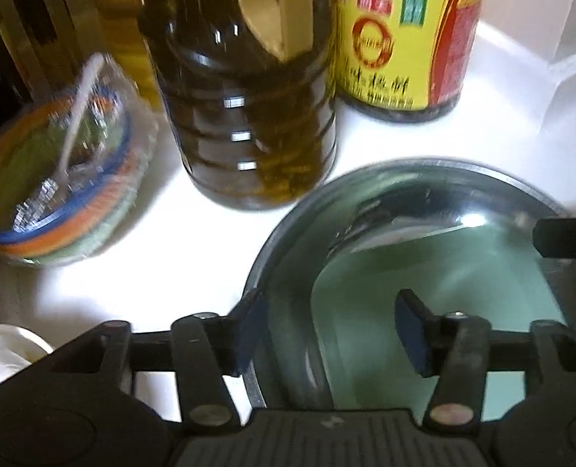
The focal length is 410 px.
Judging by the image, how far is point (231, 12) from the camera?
0.462 feet

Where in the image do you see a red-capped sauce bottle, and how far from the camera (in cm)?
[403, 30], 22.4 cm

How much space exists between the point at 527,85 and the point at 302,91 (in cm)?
22.0

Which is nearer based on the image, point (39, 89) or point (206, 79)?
point (206, 79)

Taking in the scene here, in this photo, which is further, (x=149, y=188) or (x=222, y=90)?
(x=149, y=188)

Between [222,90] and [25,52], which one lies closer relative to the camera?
[222,90]

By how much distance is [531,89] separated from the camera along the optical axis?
0.912 ft

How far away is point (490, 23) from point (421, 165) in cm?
18.6

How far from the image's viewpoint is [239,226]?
0.892ft

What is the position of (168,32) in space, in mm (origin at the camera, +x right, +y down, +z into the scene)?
(-51, -80, 149)

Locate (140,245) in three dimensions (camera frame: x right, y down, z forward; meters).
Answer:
(-0.101, 0.009, 0.269)

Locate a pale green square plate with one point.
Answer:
(452, 288)

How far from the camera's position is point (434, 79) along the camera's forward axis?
0.839 feet

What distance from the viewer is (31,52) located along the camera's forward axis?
28.3cm

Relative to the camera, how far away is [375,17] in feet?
0.736

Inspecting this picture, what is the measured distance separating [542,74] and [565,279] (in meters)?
0.181

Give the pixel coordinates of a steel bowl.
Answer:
(397, 200)

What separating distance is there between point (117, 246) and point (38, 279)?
2.80 inches

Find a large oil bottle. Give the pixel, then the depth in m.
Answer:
[242,85], 0.167 m

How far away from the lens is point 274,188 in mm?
227

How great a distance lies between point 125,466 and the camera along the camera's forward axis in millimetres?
50
